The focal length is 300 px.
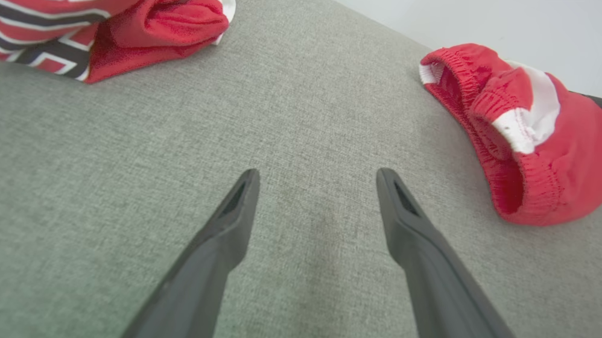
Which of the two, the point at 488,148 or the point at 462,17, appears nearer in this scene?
the point at 488,148

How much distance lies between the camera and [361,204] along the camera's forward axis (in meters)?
0.138

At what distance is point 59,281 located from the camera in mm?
89

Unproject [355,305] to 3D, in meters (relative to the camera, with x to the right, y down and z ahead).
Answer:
(0.020, 0.052, 0.114)

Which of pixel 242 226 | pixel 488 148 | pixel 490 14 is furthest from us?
pixel 490 14

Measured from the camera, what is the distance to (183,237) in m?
0.107

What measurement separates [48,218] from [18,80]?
2.61 inches

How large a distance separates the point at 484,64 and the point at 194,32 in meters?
0.191

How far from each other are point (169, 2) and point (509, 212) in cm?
20.6

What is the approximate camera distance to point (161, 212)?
0.109 metres

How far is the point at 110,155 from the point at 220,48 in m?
0.089

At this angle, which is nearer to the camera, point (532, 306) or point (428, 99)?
point (532, 306)

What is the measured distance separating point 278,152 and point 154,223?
5.9 cm

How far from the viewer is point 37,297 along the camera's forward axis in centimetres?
8.5

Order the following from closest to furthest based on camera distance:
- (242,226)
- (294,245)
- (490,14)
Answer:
(242,226)
(294,245)
(490,14)

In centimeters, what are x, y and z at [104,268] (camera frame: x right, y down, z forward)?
(-6.2, 3.1, 9.4)

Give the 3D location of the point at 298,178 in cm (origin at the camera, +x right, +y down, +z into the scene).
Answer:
(-0.2, 0.4, 13.5)

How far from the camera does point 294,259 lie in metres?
0.115

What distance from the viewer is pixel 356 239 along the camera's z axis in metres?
0.128

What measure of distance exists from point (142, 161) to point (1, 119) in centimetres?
5.3

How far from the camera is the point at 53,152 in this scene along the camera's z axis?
107 millimetres

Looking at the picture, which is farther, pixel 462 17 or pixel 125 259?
pixel 462 17

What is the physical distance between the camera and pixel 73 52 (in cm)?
11.4
